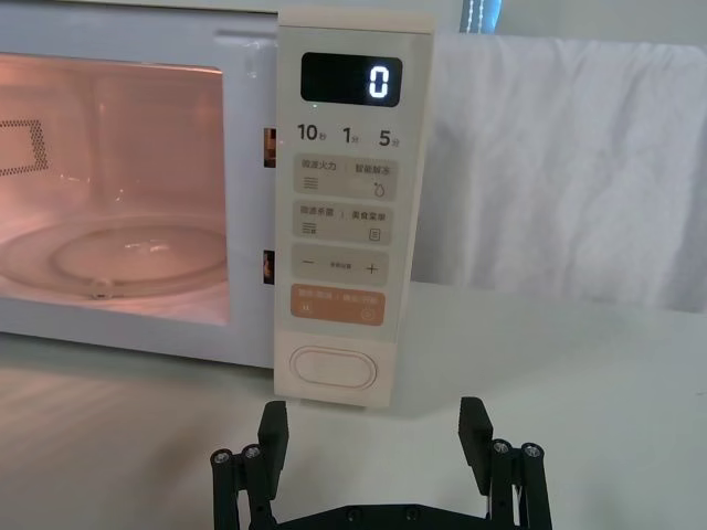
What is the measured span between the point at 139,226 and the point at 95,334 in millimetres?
218

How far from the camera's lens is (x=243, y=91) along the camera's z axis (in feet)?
0.770

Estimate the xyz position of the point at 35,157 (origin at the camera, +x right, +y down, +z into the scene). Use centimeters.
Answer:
(-34.8, -12.2, 47.4)

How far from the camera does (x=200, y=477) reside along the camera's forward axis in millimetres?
249

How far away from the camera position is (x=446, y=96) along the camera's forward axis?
1.815 feet

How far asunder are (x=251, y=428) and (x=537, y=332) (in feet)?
0.998

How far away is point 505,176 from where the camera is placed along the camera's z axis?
57.3 cm

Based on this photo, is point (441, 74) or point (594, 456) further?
point (441, 74)

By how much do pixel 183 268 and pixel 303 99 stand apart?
9.22 inches

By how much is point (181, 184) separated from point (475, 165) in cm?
38.7

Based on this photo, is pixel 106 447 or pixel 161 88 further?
pixel 161 88

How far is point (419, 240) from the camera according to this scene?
2.030 feet

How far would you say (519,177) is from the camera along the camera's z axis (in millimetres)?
570

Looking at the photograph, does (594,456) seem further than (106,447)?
Yes

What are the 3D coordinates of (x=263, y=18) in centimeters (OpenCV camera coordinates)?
(-4.6, -12.8, 22.2)

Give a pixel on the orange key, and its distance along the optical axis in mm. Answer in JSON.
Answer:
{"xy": [337, 306], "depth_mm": 271}

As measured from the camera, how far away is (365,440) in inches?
11.31

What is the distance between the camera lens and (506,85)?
0.540m
